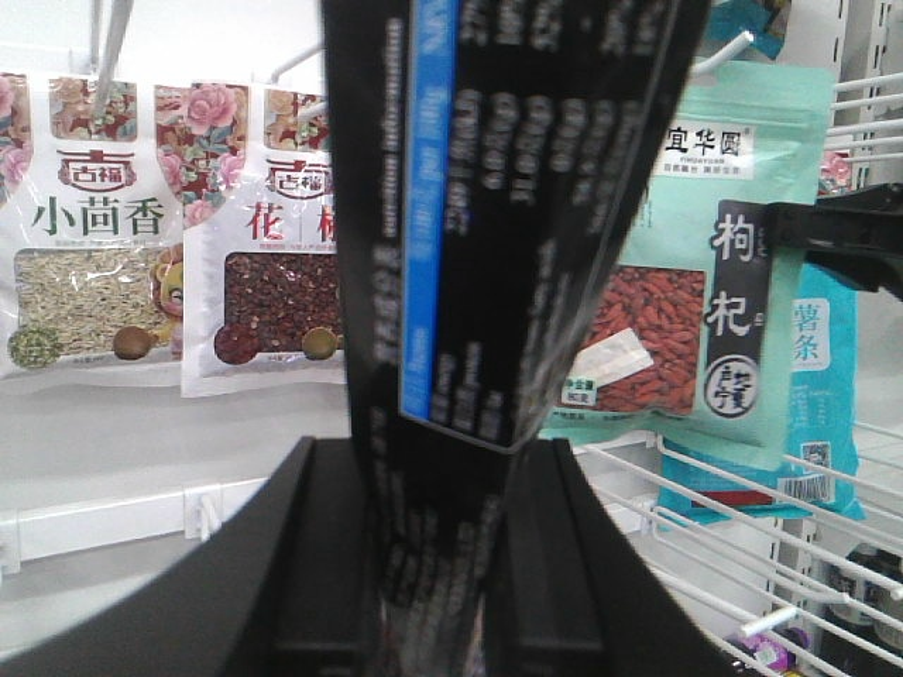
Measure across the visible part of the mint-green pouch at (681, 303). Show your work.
Real size ≈ 18.0 cm
Edge pixels: (664, 435), (711, 77)
Size in pixels = √((711 − 664)² + (435 − 77)²) = 361 px
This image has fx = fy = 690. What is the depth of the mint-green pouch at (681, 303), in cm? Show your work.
Distance = focal length × real size ÷ size in pixels = 690 × 18.0 ÷ 361 = 34.4 cm
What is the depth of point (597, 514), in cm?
9.4
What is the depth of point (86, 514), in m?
0.475
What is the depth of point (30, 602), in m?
0.490
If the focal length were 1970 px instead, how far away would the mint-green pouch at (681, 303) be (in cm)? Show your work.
Distance = focal length × real size ÷ size in pixels = 1970 × 18.0 ÷ 361 = 98.2 cm
